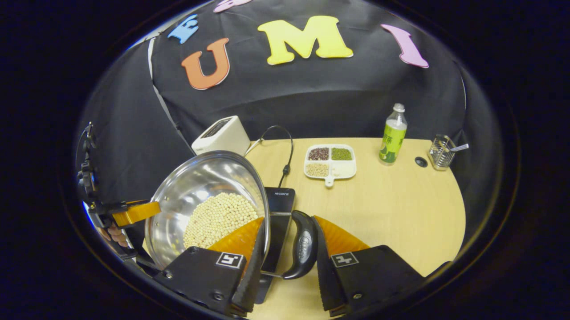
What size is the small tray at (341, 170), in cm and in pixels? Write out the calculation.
Physical size ≈ 16.6 cm
Edges: (303, 165), (356, 165)
Apparent size = 356 - 303 = 53 px
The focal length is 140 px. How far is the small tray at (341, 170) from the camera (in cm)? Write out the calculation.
Distance = focal length × physical size / apparent size = 140 × 16.6 / 53 = 43.8 cm
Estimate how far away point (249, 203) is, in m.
0.21
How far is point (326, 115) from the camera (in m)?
0.59
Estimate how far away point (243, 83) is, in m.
0.54
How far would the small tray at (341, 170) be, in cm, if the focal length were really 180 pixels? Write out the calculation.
Distance = focal length × physical size / apparent size = 180 × 16.6 / 53 = 56.4 cm
